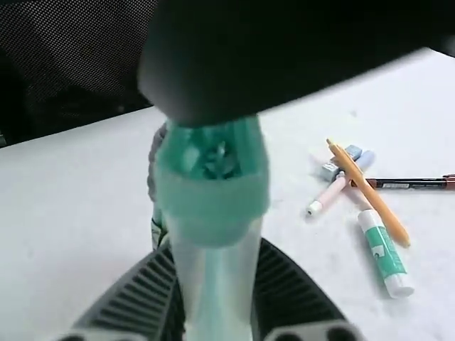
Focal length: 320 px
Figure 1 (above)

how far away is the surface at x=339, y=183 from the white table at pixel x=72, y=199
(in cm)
Estimated: 23.7cm.
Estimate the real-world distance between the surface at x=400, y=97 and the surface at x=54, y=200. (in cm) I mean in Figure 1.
About 38.5cm.
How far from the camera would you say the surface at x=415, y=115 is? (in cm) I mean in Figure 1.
36.4cm.
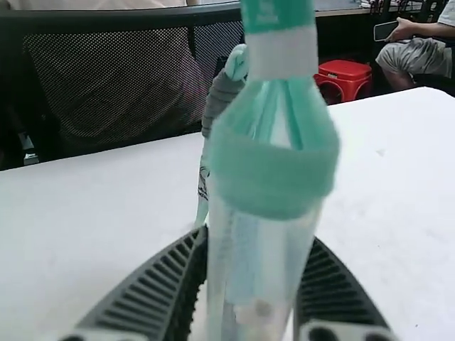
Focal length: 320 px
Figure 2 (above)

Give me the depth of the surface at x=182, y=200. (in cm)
Around 30.6cm.
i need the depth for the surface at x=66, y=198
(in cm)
That's 30.3cm.
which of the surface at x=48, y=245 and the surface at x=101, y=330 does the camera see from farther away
The surface at x=48, y=245 is further.
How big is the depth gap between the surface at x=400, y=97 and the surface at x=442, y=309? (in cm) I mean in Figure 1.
That's about 15.1cm.
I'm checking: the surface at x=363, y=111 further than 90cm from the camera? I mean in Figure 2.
no
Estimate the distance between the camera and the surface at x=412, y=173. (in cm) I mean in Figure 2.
The camera is 34.8cm from the surface at x=412, y=173.
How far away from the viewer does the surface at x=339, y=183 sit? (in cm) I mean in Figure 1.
Its depth is about 29.2cm.
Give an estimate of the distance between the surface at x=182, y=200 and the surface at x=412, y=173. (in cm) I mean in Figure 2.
About 24.6cm.
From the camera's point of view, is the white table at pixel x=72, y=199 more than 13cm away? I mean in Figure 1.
yes
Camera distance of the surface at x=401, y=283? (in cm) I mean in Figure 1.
Its depth is about 21.3cm.
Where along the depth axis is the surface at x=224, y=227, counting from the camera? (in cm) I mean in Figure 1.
Its depth is about 8.6cm.
